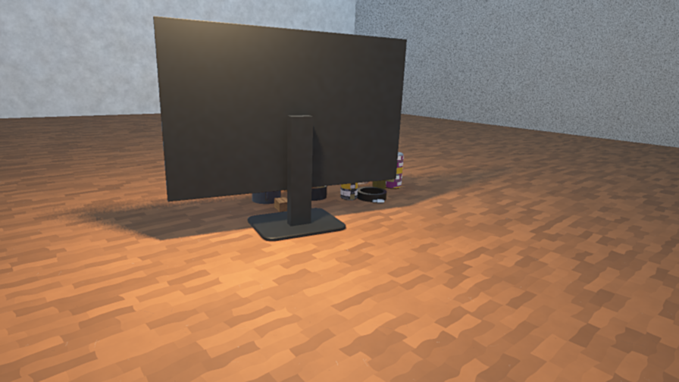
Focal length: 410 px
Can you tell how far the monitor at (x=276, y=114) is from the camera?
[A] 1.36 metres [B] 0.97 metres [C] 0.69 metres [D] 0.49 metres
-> [B]
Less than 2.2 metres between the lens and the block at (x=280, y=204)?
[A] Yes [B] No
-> [A]
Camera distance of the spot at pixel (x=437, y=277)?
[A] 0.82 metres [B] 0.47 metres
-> [A]
